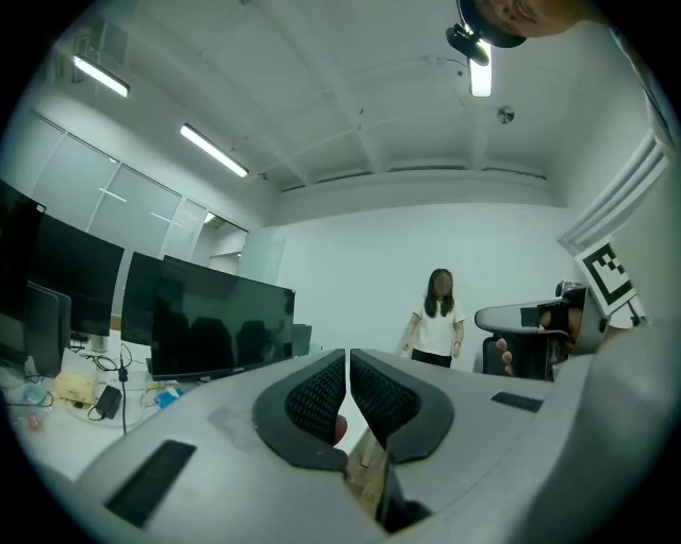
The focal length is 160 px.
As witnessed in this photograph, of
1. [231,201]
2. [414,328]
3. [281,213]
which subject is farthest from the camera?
[281,213]

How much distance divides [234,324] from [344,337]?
1.42 metres

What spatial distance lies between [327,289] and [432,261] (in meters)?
1.29

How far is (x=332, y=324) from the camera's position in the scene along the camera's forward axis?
1.84 meters

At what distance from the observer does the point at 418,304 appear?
4.996 feet

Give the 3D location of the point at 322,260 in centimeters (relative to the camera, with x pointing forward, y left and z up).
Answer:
(220.2, 29.6, 13.7)

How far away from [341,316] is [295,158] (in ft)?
9.19

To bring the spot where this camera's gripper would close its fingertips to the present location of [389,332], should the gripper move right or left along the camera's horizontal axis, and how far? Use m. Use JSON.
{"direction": "right", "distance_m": 0.461}

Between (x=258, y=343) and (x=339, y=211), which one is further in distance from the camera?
(x=339, y=211)

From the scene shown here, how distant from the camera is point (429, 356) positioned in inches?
47.04

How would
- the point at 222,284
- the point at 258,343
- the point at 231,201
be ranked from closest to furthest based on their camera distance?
the point at 222,284, the point at 258,343, the point at 231,201

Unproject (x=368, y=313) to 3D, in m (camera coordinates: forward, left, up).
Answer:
(1.707, -0.266, -0.475)

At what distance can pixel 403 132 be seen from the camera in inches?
67.21

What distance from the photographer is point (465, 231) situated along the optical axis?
152.9cm

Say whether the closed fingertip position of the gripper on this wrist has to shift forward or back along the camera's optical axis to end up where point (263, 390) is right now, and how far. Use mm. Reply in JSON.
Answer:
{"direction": "back", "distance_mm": 55}

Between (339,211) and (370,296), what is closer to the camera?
(370,296)

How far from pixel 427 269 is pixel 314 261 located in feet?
4.84

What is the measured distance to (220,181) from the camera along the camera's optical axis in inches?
87.12

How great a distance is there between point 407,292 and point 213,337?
1.61m

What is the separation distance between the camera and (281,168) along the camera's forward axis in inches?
112.09

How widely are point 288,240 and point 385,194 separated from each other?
1753 mm

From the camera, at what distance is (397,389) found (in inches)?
2.44

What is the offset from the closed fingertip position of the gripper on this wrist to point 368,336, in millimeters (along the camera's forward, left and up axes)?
(1519, -252, -649)

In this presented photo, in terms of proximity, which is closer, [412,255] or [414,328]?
[414,328]

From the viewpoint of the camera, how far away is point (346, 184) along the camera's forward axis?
2675 millimetres

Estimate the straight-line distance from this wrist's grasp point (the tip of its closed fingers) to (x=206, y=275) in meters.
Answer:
0.55

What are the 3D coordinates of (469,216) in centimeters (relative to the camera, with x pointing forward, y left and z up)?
(155.4, -147.8, 64.5)
